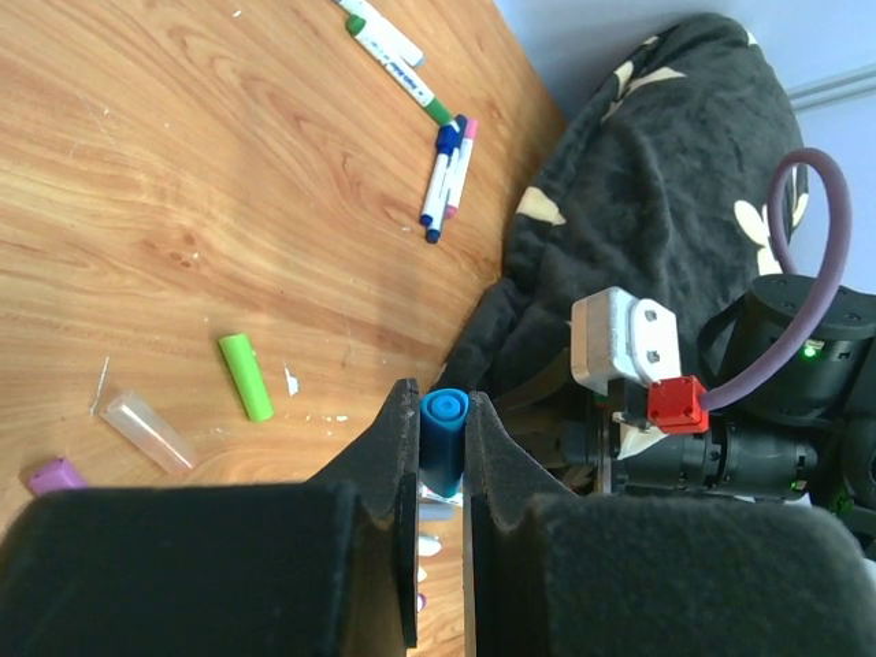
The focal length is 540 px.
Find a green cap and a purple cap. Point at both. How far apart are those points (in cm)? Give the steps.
Green cap: pixel (236, 348), depth ≈ 23.5 cm
Purple cap: pixel (56, 475), depth ≈ 17.0 cm
Offset in the image plane ≈ 5.1 cm
Depth offset = 23.5 − 17.0 = 6.5 cm
Straight-line distance = √(offset in the image plane² + depth offset²) = √(5.1² + 6.5²) = 8.3 cm
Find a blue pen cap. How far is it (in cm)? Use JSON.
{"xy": [442, 409], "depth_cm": 12.3}
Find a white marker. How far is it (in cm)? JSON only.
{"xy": [408, 55], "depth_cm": 40.5}
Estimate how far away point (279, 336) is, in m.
0.270
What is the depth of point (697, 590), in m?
0.031
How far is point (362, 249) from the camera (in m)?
0.338
